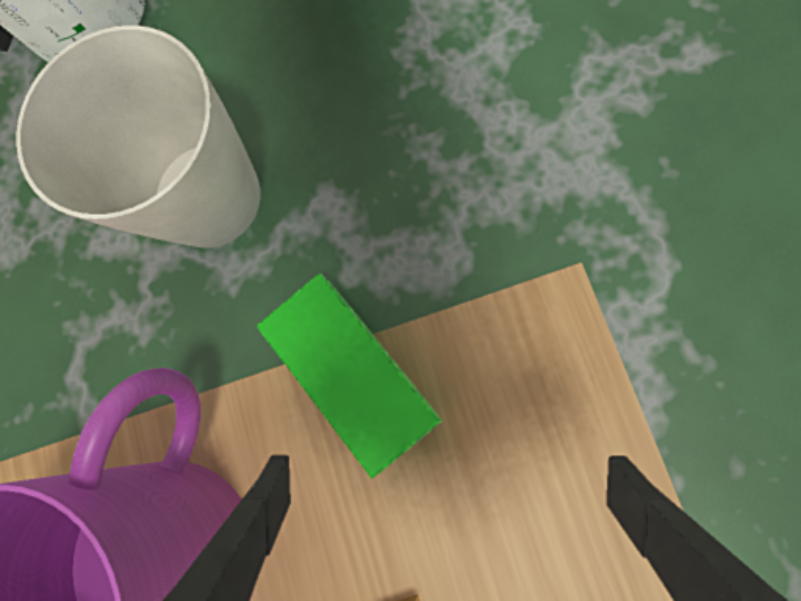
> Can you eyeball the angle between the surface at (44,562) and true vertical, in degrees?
1 deg
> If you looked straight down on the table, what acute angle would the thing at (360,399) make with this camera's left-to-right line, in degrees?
51 deg
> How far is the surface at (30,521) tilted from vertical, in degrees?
0 deg
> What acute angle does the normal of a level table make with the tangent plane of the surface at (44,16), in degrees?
0 deg
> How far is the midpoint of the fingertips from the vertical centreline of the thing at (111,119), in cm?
17.7 cm
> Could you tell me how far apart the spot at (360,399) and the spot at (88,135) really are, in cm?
16.6 cm
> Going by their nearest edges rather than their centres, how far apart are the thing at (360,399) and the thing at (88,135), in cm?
4.6 cm
